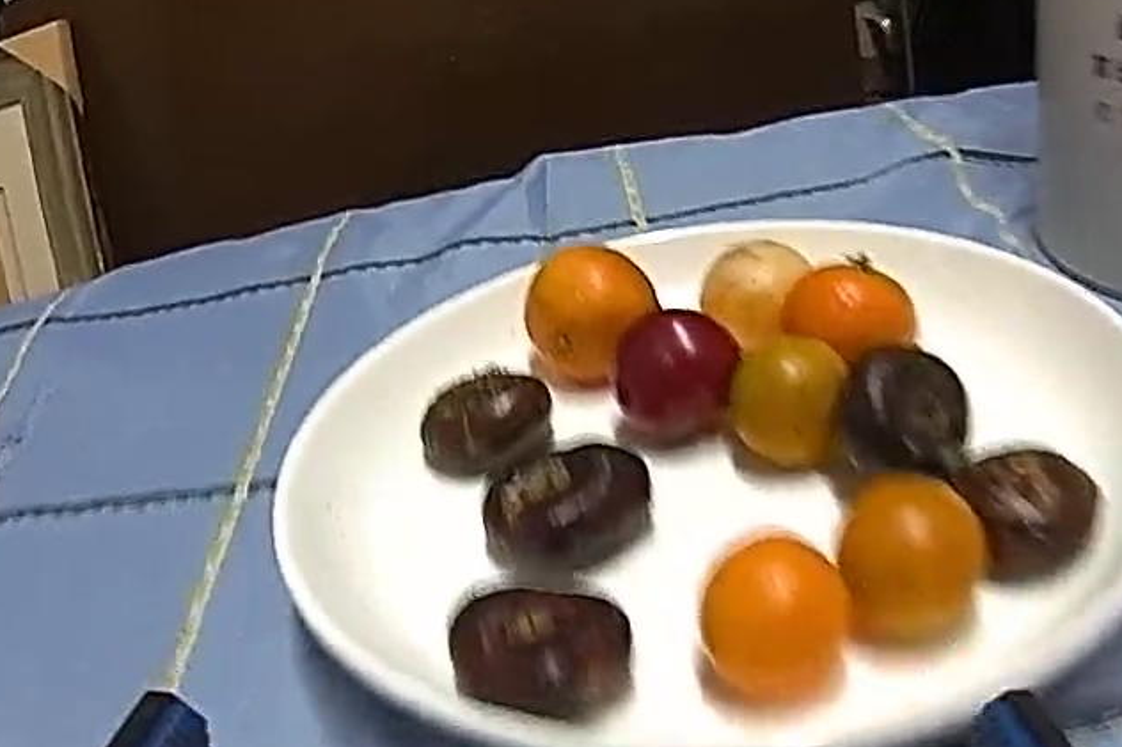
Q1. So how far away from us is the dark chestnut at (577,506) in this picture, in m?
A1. 0.291

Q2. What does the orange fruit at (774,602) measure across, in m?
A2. 0.033

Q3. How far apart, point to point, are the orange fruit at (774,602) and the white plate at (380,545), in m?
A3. 0.127

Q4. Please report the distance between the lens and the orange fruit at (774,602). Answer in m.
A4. 0.233

